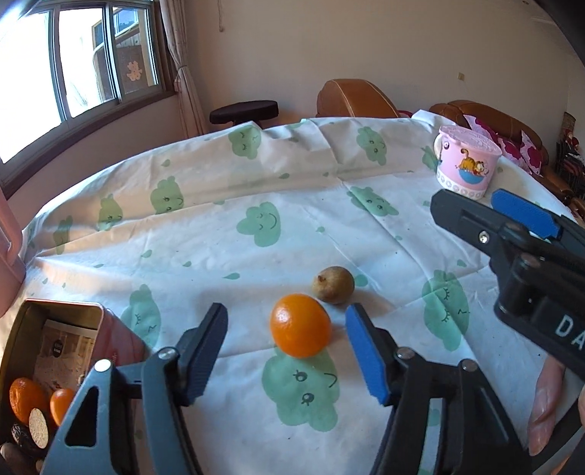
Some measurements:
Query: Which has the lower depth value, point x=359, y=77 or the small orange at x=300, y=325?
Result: The small orange at x=300, y=325.
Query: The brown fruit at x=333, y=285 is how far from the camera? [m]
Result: 0.148 m.
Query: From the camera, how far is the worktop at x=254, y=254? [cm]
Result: 20.0 cm.
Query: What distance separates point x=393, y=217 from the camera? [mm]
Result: 229 mm.
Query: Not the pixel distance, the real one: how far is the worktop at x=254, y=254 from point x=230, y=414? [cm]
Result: 13.1 cm.
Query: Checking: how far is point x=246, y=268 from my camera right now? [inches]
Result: 7.4 in.
